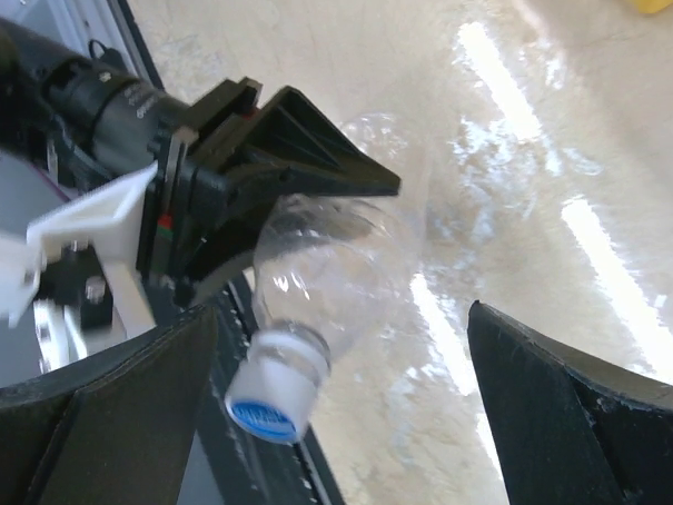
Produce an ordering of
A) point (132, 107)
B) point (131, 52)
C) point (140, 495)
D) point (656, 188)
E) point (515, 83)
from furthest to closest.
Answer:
point (131, 52), point (515, 83), point (656, 188), point (132, 107), point (140, 495)

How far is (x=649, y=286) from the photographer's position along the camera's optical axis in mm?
315

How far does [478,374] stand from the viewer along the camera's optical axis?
0.136 m

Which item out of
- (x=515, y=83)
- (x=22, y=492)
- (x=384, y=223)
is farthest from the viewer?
(x=515, y=83)

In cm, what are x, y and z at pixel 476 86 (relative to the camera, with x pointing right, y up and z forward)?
(11.9, 14.1, 36.9)

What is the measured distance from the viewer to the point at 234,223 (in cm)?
22.1

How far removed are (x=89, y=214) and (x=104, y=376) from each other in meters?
0.080

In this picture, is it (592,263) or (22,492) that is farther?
(592,263)

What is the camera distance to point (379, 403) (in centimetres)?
40.7

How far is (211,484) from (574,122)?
0.509 m

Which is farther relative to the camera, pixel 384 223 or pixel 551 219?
pixel 551 219

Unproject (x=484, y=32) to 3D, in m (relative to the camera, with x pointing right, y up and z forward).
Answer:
(0.125, 0.185, 0.366)

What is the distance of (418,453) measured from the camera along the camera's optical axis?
391 millimetres

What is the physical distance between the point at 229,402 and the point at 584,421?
0.375 feet

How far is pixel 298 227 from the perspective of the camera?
8.12 inches

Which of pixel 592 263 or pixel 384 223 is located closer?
pixel 384 223

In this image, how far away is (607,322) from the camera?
1.071ft

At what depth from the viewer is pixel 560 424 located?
84 millimetres

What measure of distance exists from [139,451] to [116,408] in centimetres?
1.6

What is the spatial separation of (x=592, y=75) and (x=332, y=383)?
34.7 cm

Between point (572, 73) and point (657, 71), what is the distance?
2.21 inches

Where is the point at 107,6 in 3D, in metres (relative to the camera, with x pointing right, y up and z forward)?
(-0.292, 0.314, 0.562)

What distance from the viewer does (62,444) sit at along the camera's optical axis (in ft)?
0.233
